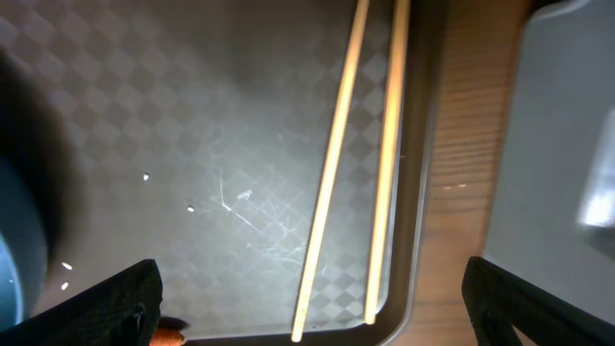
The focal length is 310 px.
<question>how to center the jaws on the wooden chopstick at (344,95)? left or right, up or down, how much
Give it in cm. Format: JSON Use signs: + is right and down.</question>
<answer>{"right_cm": 2.1, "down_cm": -3.8}</answer>
